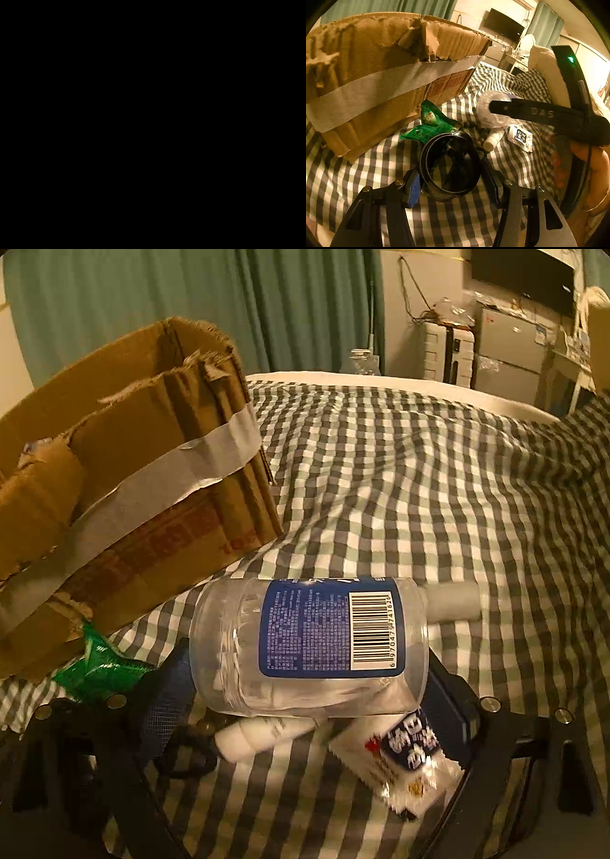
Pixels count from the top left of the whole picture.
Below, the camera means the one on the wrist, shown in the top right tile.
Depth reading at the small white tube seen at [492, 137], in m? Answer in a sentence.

The small white tube seen at [492, 137] lies at roughly 0.185 m from the camera.

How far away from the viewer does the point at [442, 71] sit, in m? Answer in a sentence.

In camera coordinates, the point at [442, 71] has a depth of 0.120 m.

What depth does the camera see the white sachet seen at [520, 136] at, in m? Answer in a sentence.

The white sachet seen at [520, 136] sits 0.219 m from the camera.

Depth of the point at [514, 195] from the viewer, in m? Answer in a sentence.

The z-distance from the camera to the point at [514, 195] is 0.060 m.

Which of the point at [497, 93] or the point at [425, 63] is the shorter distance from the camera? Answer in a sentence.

Of the point at [425, 63] and the point at [497, 93], the one nearer the lens is the point at [425, 63].

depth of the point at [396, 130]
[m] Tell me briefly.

The point at [396, 130] sits 0.155 m from the camera.

